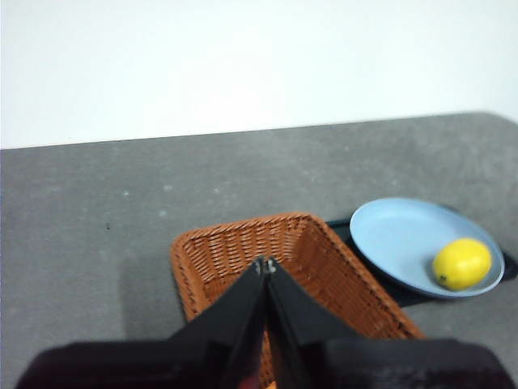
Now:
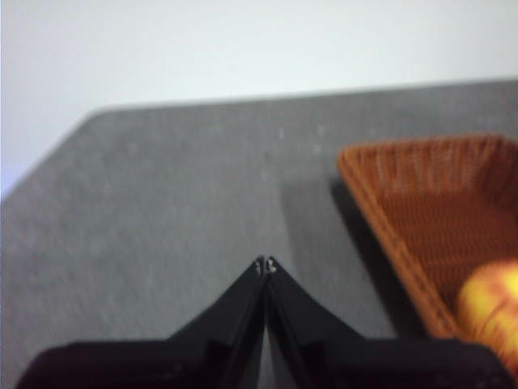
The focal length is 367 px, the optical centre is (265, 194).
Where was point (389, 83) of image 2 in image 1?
[235, 128]
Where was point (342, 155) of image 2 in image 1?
[177, 243]
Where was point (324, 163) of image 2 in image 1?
[168, 232]
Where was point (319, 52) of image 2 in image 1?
[165, 99]
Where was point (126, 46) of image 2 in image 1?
out of view
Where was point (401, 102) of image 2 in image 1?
[244, 152]
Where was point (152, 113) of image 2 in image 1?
out of view
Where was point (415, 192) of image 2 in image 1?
[246, 265]
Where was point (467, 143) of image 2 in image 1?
[285, 219]
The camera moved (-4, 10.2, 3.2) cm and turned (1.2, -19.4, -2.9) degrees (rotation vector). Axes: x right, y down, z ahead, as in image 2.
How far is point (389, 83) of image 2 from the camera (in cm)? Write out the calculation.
Match in image 1: (235, 128)
Lens distortion: small
Without the rotation = (235, 128) rotated by (-1.2, 19.4, 2.9) degrees = (365, 136)
Parallax in y = 136 − 83 = 53 px
Pixels from centre = 136 − 194 = -58 px
Depth = (focal length × move down − pixels from centre × move ahead) ÷ parallax = (367 × 10.2 − (-58) × 3.2) ÷ 53 = (3743.4 − (-185.6)) ÷ 53 = 3929 ÷ 53 = 74.1 cm
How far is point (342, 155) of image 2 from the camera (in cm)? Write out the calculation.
Match in image 1: (177, 243)
Lens distortion: small
Without the rotation = (177, 243) rotated by (-1.2, 19.4, 2.9) degrees = (300, 248)
Parallax in y = 248 − 155 = 93 px
Pixels from centre = 248 − 194 = 54 px
Depth = (focal length × move down − pixels from centre × move ahead) ÷ parallax = (367 × 10.2 − 54 × 3.2) ÷ 93 = (3743.4 − 172.8) ÷ 93 = 3570.6 ÷ 93 = 38.4 cm
